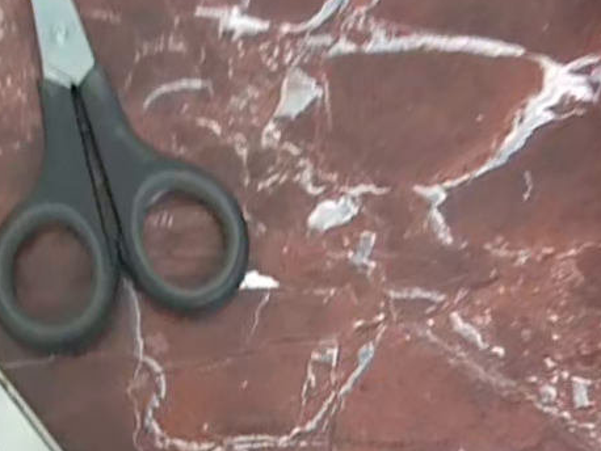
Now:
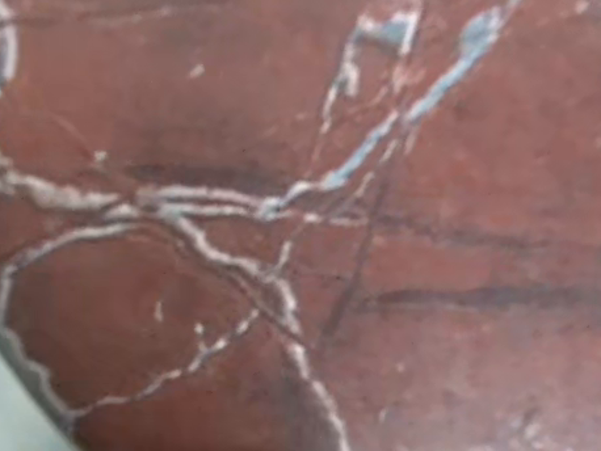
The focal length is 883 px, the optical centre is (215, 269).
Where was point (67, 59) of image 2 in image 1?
[188, 386]
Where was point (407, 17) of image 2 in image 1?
[333, 350]
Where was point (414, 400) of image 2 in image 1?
out of view
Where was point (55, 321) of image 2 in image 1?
out of view
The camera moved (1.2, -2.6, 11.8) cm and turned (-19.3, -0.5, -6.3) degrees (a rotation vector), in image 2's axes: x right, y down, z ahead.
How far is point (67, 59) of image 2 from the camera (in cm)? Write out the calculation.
Same point in image 1: (188, 386)
Lens distortion: small, but non-square pixels can throw off triangulation
Estimated depth ~ 9.4 cm
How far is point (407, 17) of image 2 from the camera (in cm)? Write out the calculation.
Same point in image 1: (333, 350)
Lens distortion: small, but non-square pixels can throw off triangulation
Estimated depth ~ 9.6 cm
